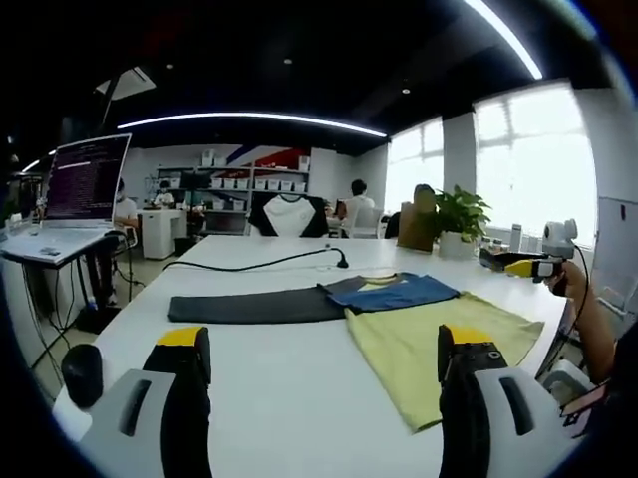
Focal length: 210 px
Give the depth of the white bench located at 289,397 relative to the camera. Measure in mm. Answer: I'd estimate 163 millimetres.
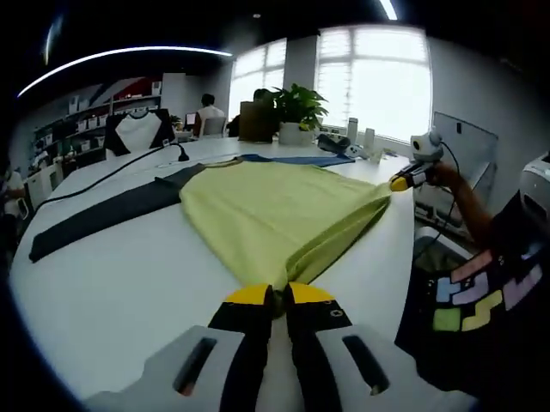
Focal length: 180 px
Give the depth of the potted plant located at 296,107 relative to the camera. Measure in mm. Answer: I'd estimate 876 millimetres.
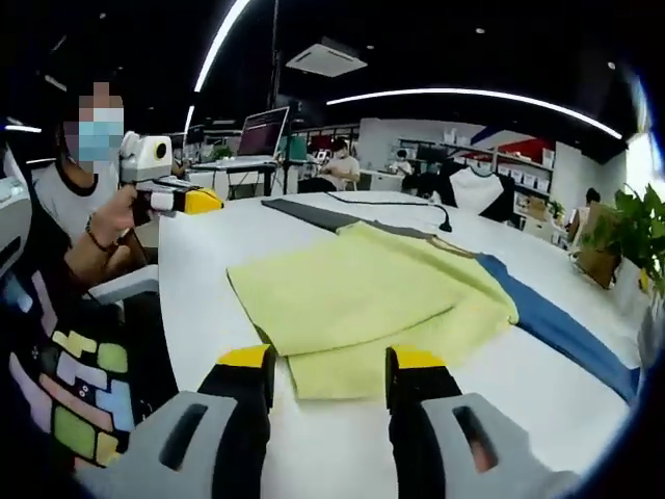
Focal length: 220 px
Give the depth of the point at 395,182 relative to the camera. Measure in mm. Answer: I'd estimate 3465 millimetres.
